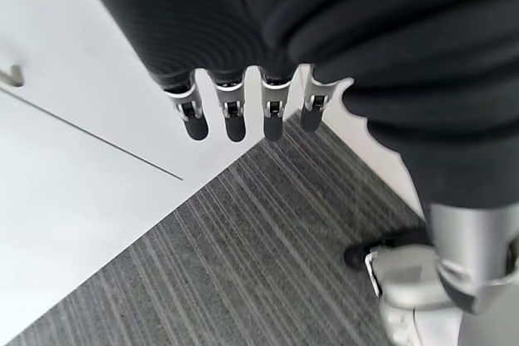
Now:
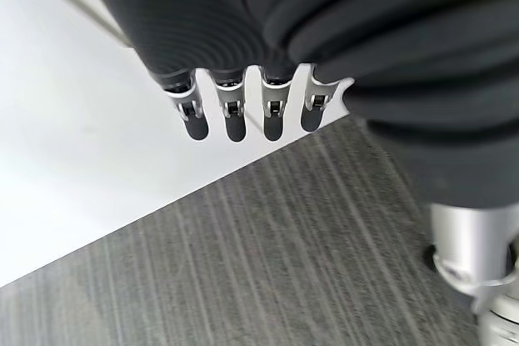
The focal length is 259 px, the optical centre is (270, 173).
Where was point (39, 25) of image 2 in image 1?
out of view
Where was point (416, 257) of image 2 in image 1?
[338, 262]
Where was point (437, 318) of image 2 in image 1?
[371, 317]
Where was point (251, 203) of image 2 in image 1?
[180, 250]
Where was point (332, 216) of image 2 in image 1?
[261, 243]
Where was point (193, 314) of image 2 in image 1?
out of view
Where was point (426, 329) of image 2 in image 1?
[365, 332]
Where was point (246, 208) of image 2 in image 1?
[176, 256]
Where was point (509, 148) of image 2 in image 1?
on the gripper
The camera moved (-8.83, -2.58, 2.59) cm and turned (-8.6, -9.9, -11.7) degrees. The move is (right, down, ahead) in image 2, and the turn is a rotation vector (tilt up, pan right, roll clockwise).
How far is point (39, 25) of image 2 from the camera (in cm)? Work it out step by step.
In image 1: out of view, so can't triangulate
Depth: about 30.4 cm
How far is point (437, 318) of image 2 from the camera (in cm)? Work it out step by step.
In image 1: (371, 317)
Lens distortion: small
Without the rotation = (371, 317) rotated by (8.6, 9.9, 11.7) degrees = (388, 300)
Parallax in x = 388 - 437 = -49 px
Pixels from centre = 388 - 270 = 118 px
Depth = (focal length * move right - pixels from centre * move ahead) / parallax = (259 * (-8.83) - 118 * 2.59) / (-49) = (-2286.97 - 305.62) / (-49) = -2592.59 / (-49) = 52.9 cm
